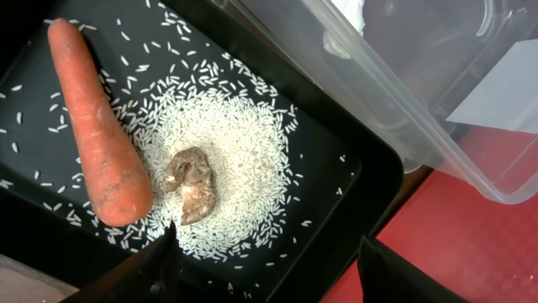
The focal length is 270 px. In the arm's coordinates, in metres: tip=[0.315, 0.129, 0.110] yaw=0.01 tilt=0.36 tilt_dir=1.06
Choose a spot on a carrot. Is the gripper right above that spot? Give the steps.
Carrot: pixel (118, 185)
Spot straight below the gripper: (239, 175)
Offset right in the image ≈ -0.073 m
Offset up in the image ≈ 0.004 m
Image right, in the arm's axes = (cos(yaw), sin(yaw)) = (cos(0.01), sin(0.01)) = (1.000, 0.010)
Image up, in the arm's axes = (-sin(yaw), cos(yaw)) = (-0.010, 1.000)
Move = offset right × image right + offset up × image up = -0.073 × (1.000, 0.010) + 0.004 × (-0.010, 1.000) = (-0.073, 0.003) m
Goal = tip + move = (0.315, 0.129) + (-0.073, 0.003) = (0.242, 0.132) m
Distance to move = √((-0.073)² + 0.003²) = 0.073 m
Lined up (within 0.02 m)? 0.073 ≥ 0.02, so no
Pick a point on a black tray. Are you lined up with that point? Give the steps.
Black tray: pixel (59, 247)
Spot straight below the gripper: (239, 175)
Offset right in the image ≈ -0.117 m
Offset up in the image ≈ -0.040 m
Image right, in the arm's axes = (cos(yaw), sin(yaw)) = (cos(0.01), sin(0.01)) = (1.000, 0.010)
Image up, in the arm's axes = (-sin(yaw), cos(yaw)) = (-0.010, 1.000)
Move = offset right × image right + offset up × image up = -0.117 × (1.000, 0.010) + (-0.040) × (-0.010, 1.000) = (-0.117, -0.041) m
Goal = tip + move = (0.315, 0.129) + (-0.117, -0.041) = (0.198, 0.088) m
Distance to move = √((-0.117)² + (-0.041)²) = 0.124 m
Lined up (within 0.02 m)? 0.124 ≥ 0.02, so no
